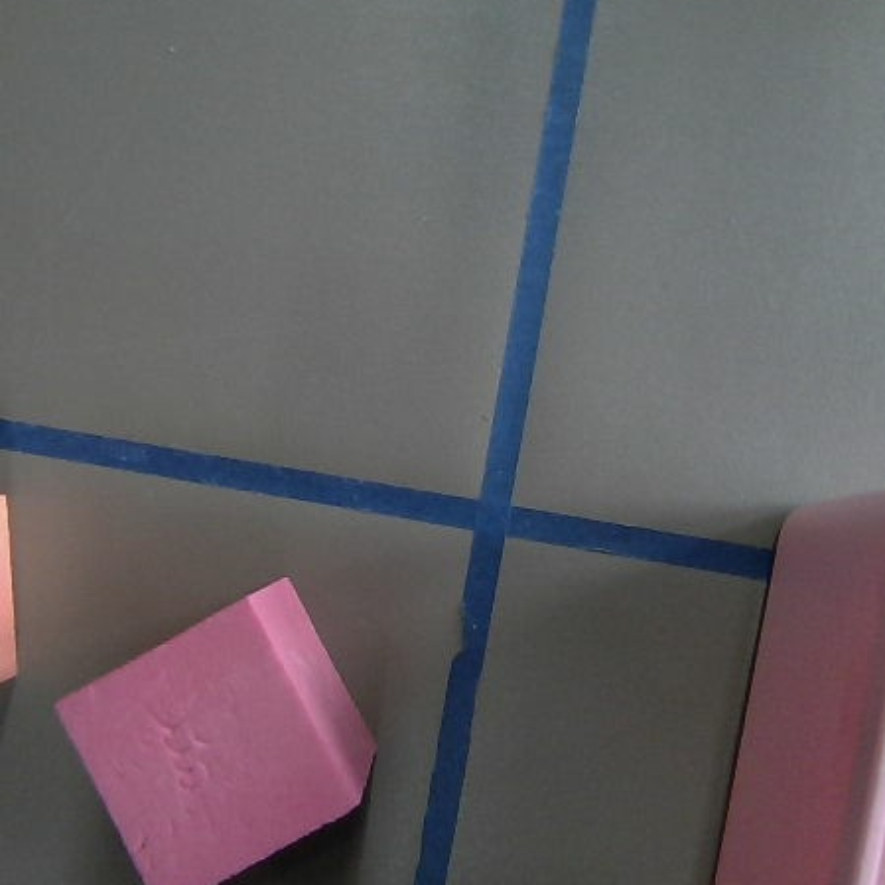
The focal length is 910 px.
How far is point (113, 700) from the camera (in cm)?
24.0
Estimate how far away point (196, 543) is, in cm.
29.8
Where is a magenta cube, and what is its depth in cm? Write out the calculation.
Position in the image: (227, 744)
Edges: (107, 807), (342, 681)
Size in pixels = sqrt((342 - 107)^2 + (807 - 681)^2) = 267 px
Physical size: about 7.5 cm
Depth = focal length * physical size / size in pixels = 910 * 7.5 / 267 = 25.6 cm
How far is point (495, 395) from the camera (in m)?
0.292
